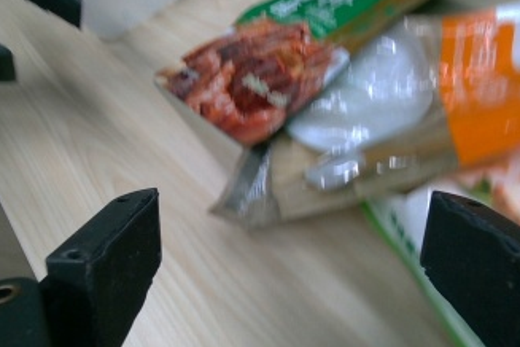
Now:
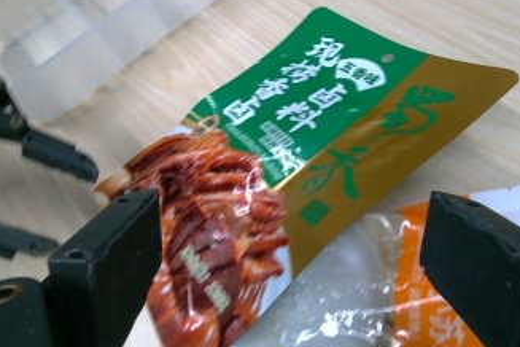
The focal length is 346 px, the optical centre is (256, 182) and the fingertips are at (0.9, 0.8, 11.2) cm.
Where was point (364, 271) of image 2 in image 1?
[412, 61]
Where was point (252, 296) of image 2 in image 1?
[313, 82]
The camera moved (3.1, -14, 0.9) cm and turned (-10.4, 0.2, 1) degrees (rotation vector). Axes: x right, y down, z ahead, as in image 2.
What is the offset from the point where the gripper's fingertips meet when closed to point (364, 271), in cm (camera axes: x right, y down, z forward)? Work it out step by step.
In image 1: (412, 61)
Lens distortion: small
Corrected for the turn = (412, 61) rotated by (10.4, -0.2, -1) degrees = (421, -18)
Parallax in y = -18 - 271 = -289 px
Pixels from centre = -18 - 182 = -200 px
Depth = (focal length × move down - pixels from centre × move ahead) / parallax = (346 × (-14) - (-200) × 0.9) / (-289) = (-4844 - (-180)) / (-289) = -4664 / (-289) = 16.1 cm
Right of the camera = (x - centre x) × depth / focal length = (364 - 256) × 16.1 / 346 = 5.0 cm
Down from the camera = (y - centre y) × depth / focal length = (271 - 182) × 16.1 / 346 = 4.1 cm
Offset = (right, down, depth) - fingertips = (5.0, 4.1, 16.1) - (0.9, 0.8, 11.2) = (4.1, 3.3, 4.9) cm
Between the fingers? no
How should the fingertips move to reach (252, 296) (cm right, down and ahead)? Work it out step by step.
In image 1: (313, 82)
Lens distortion: small
Corrected for the turn = (313, 82) rotated by (10.4, -0.2, -1) degrees = (313, 8)
Parallax in y = 8 - 296 = -288 px
Pixels from centre = 8 - 182 = -174 px
Depth = (focal length × move down - pixels from centre × move ahead) / parallax = (346 × (-14) - (-174) × 0.9) / (-288) = (-4844 - (-156.6)) / (-288) = -4687.4 / (-288) = 16.3 cm
Right of the camera = (x - centre x) × depth / focal length = (252 - 256) × 16.3 / 346 = -0.2 cm
Down from the camera = (y - centre y) × depth / focal length = (296 - 182) × 16.3 / 346 = 5.4 cm
Offset = (right, down, depth) - fingertips = (-0.2, 5.4, 16.3) - (0.9, 0.8, 11.2) = (-1.1, 4.6, 5.1) cm
Between the fingers? no
